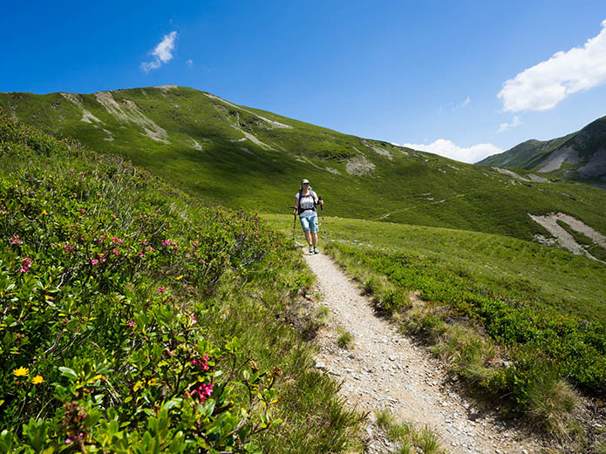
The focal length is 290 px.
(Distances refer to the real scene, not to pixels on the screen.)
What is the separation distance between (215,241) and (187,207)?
15.2 ft

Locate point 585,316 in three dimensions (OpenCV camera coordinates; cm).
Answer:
(1529, 500, 1751)

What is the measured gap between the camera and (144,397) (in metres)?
1.77

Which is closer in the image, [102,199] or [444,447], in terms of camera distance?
[444,447]

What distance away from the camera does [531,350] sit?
7.03 m

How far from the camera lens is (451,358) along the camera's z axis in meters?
7.09

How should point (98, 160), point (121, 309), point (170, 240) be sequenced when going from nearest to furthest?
point (121, 309), point (170, 240), point (98, 160)

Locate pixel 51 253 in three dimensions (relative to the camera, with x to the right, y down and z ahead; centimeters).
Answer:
(-342, 36, 350)

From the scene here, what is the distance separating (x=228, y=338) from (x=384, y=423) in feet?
9.74

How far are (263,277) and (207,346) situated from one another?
6.30m

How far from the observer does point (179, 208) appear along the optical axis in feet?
33.0

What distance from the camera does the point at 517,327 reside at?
26.5 ft

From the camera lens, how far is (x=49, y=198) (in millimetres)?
5159

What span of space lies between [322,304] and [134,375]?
766 centimetres

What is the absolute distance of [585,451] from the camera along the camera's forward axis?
192 inches

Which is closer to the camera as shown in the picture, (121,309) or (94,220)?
(121,309)

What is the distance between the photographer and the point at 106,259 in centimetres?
362

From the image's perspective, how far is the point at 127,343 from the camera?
2.59m

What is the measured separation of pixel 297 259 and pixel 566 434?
32.6 ft

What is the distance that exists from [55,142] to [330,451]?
15126 mm

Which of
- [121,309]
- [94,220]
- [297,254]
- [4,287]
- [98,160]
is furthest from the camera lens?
[297,254]

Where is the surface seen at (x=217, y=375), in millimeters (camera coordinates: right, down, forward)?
(-630, 1076, 1993)
